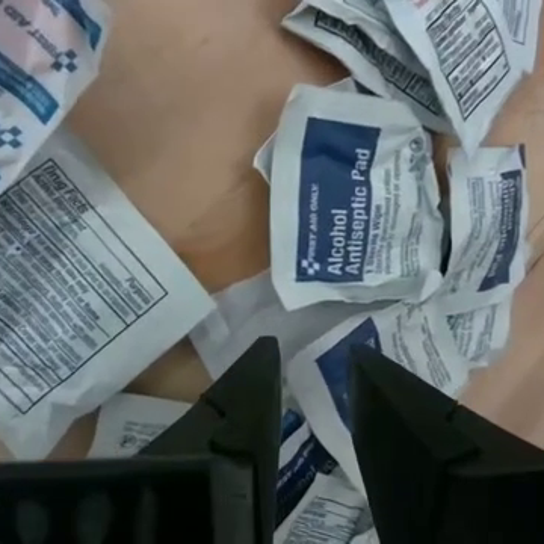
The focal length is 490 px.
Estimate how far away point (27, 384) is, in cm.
9.6
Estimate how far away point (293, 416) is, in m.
0.13
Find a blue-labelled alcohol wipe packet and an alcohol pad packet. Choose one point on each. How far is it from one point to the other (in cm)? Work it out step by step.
Blue-labelled alcohol wipe packet: at (402, 330), depth ≈ 13.9 cm
Alcohol pad packet: at (355, 219), depth ≈ 11.8 cm
Difference across the image ≈ 3.3 cm
Depth difference = 13.9 − 11.8 = 2.1 cm
Distance = √(difference across the image² + depth difference²) = √(3.3² + 2.1²) = 3.9 cm
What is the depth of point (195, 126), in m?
0.10
